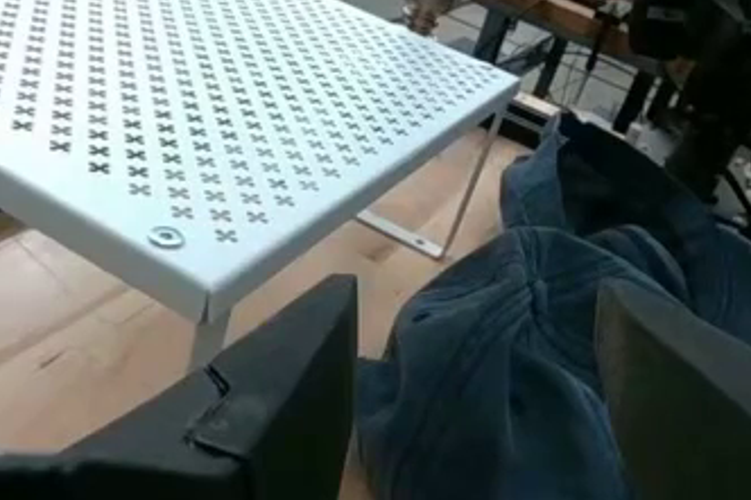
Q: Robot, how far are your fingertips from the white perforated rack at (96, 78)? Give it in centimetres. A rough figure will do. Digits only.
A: 23
